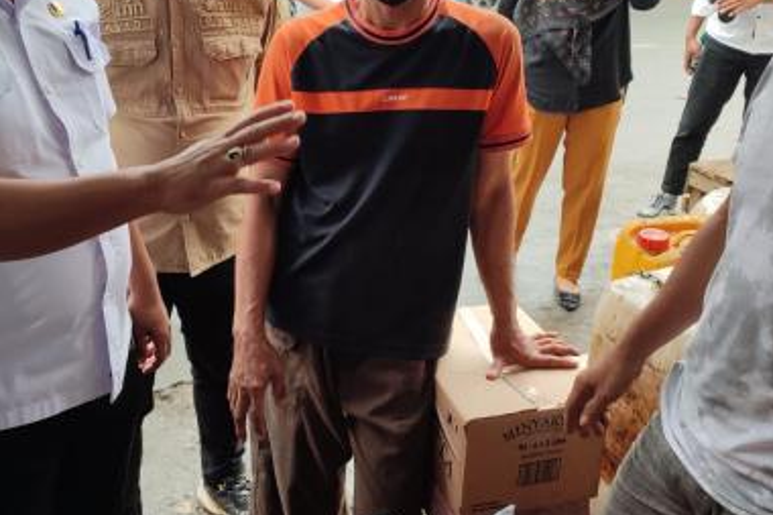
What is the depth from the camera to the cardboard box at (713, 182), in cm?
313.0
